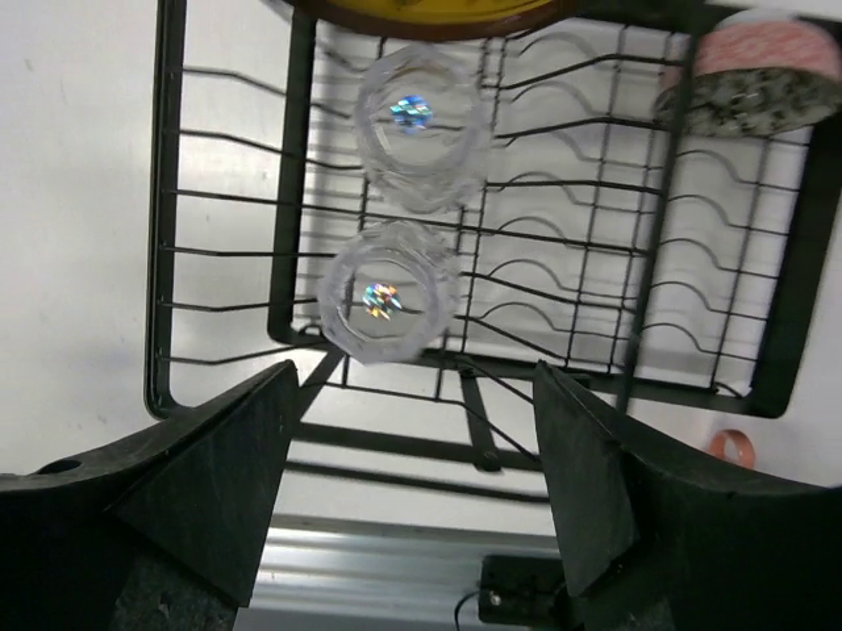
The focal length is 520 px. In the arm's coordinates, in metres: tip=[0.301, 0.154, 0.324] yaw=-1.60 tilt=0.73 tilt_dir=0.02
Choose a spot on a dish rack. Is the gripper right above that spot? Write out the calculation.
Dish rack: pixel (162, 197)
Where the gripper would land: (425, 342)
Error right in the picture ≈ -0.107 m
Error up in the picture ≈ 0.056 m
Picture right, in the arm's axes = (cos(yaw), sin(yaw)) = (cos(-1.60), sin(-1.60)) = (-0.029, -1.000)
Picture up, in the arm's axes = (-sin(yaw), cos(yaw)) = (1.000, -0.029)
Move = error right · picture right + error up · picture up = -0.107 · (-0.029, -1.000) + 0.056 · (1.000, -0.029) = (0.059, 0.105) m
New position = tip + move = (0.301, 0.154) + (0.059, 0.105) = (0.360, 0.259) m
Distance to move = √(0.059² + 0.105²) = 0.120 m
Lined up (within 0.02 m)? 0.120 ≥ 0.02, so no
